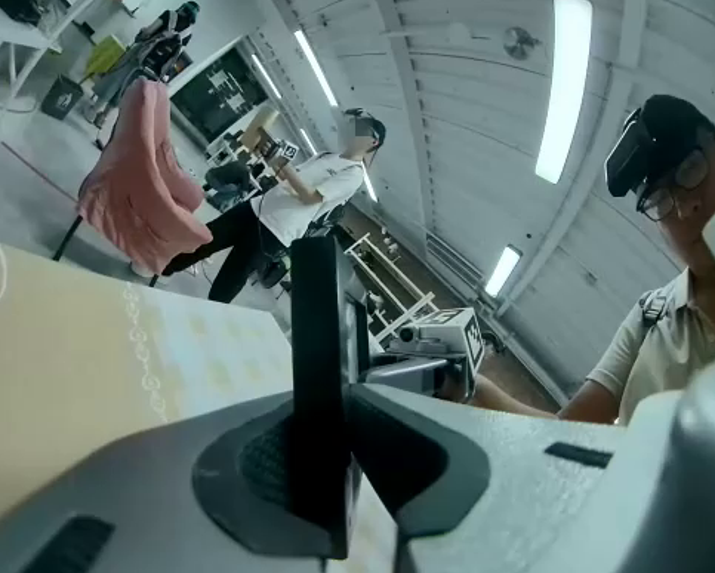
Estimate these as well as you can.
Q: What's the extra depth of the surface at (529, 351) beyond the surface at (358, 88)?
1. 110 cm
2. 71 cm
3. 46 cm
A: 2
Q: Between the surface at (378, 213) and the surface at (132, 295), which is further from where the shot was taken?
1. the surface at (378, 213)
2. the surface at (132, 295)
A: 1
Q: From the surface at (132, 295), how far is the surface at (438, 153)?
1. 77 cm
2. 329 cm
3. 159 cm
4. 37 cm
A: 2
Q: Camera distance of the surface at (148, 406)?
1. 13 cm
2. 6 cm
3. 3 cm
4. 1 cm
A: 1
